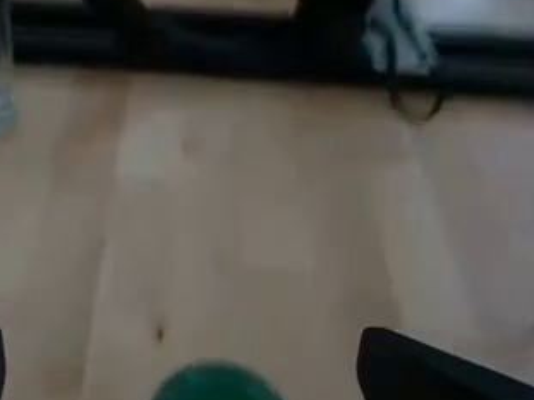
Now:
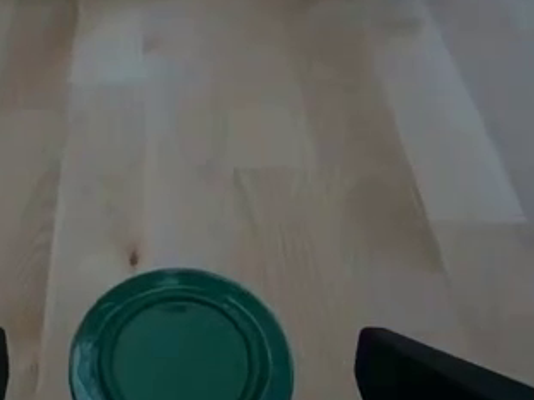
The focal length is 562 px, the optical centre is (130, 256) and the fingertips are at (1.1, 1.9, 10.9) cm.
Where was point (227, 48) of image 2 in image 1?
[248, 159]
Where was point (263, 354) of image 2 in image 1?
out of view
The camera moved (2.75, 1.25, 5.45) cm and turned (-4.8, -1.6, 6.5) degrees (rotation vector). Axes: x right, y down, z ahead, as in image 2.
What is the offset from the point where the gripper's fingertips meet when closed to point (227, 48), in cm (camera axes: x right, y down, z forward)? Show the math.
Match in image 1: (248, 159)
Lens distortion: small
Without the rotation = (248, 159) rotated by (4.8, 1.6, -6.5) degrees = (252, 95)
Disparity in y = 95 - 48 = 47 px
Pixels from centre = 95 - 256 = -161 px
Depth = (focal length · move down - pixels from centre · move ahead) / disparity = (562 · 1.25 - (-161) · 5.45) / 47 = (702.5 - (-877.45)) / 47 = 1579.95 / 47 = 33.6 cm
Right of the camera = (x - centre x) · depth / focal length = (227 - 130) · 33.6 / 562 = 5.8 cm
Down from the camera = (y - centre y) · depth / focal length = (48 - 256) · 33.6 / 562 = -12.4 cm
From the fingertips = (right, down, depth) - fingertips = (5.8, -12.4, 33.6) - (1.1, 1.9, 10.9) = (4.7, -14.3, 22.7) cm
Between the fingers? no
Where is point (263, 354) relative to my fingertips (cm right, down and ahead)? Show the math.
Match in image 1: out of view, so can't triangulate
Depth ≈ 11.0 cm
Right of the camera = (x - centre x) · depth / focal length = (263 - 130) · 11.0 / 562 = 2.6 cm
Down from the camera = (y - centre y) · depth / focal length = (354 - 256) · 11.0 / 562 = 1.9 cm
From the fingertips = (right, down, depth) - fingertips = (2.6, 1.9, 11.0) - (1.1, 1.9, 10.9) = (1.5, 0.0, 0.1) cm
Between the fingers? yes
